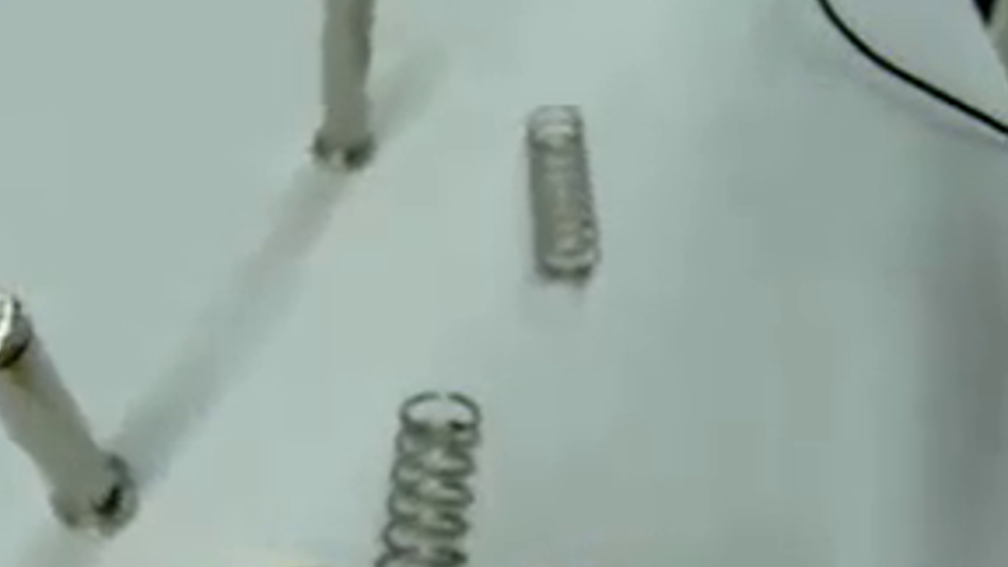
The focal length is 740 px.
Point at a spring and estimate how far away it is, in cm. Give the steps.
Position in the image: (425, 491)
Edge pixels: (384, 527), (468, 538)
Size in pixels = √((468 − 384)² + (538 − 527)²) = 85 px
Physical size ≈ 1.6 cm
Depth = focal length × physical size ÷ size in pixels = 740 × 1.6 ÷ 85 = 13.9 cm
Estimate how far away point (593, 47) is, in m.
0.249
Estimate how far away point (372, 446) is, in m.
0.143
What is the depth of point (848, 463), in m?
0.145
